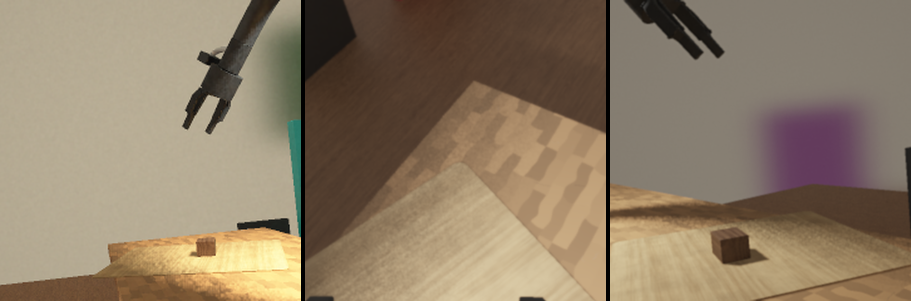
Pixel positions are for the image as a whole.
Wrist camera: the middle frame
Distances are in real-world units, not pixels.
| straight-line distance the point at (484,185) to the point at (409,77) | 1.52 m |
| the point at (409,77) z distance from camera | 1.94 m |
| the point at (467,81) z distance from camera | 1.89 m |
